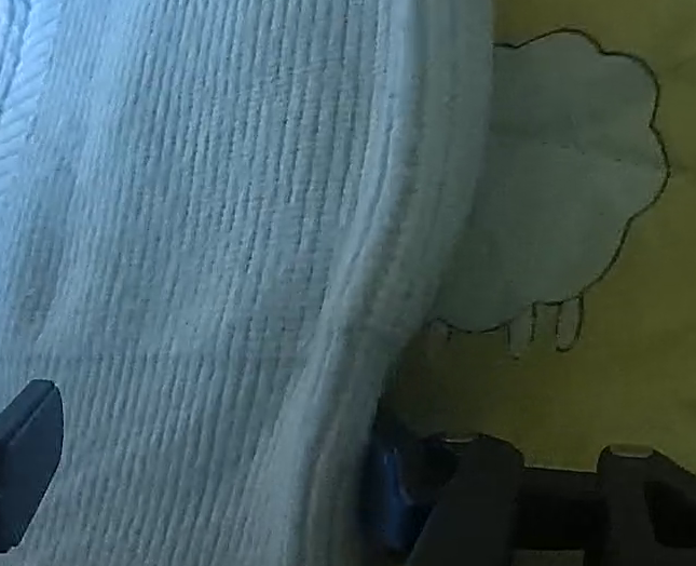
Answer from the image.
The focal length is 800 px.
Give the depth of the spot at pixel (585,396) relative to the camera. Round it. 13 cm
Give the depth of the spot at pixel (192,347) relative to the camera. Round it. 19 cm
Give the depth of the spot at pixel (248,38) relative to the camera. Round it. 21 cm
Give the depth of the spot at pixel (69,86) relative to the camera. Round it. 27 cm
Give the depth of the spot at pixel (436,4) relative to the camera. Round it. 15 cm
